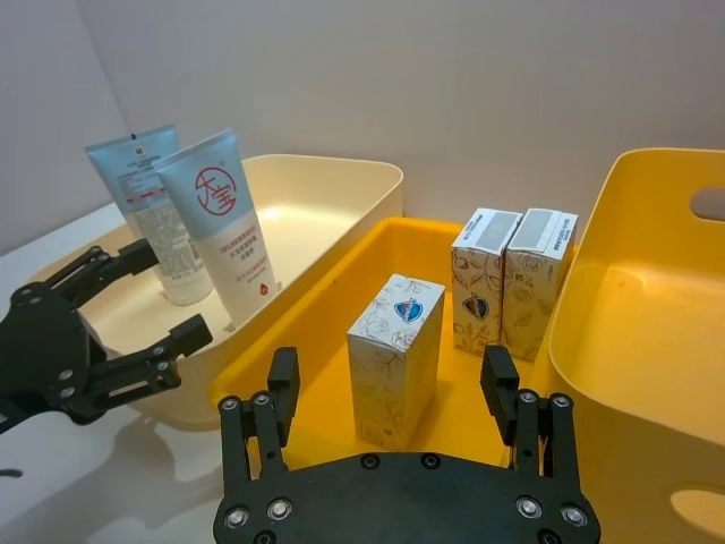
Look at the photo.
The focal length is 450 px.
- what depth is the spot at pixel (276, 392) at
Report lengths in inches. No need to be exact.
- Roughly 6 inches
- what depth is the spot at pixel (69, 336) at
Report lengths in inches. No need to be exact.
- Roughly 9 inches
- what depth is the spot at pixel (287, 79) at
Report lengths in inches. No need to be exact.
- Roughly 21 inches
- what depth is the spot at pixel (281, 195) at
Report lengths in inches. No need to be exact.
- Roughly 25 inches
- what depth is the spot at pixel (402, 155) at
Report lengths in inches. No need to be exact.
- Roughly 20 inches
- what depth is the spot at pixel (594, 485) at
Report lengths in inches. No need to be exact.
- Roughly 8 inches
